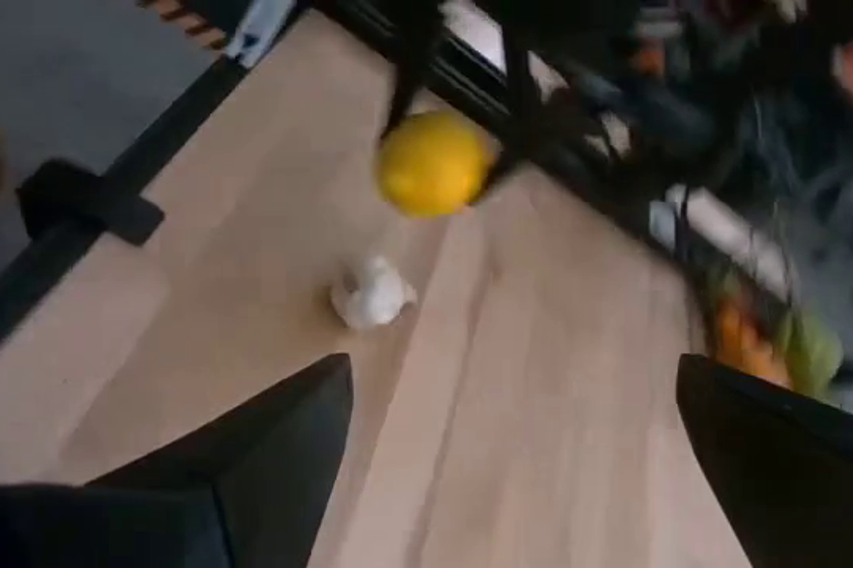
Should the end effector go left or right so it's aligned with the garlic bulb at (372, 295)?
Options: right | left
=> left
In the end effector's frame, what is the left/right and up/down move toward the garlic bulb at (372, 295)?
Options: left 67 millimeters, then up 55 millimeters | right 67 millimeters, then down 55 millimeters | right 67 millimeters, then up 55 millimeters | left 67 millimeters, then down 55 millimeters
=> left 67 millimeters, then down 55 millimeters
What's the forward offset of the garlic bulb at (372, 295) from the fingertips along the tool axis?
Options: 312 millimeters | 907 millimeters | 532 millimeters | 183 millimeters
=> 183 millimeters
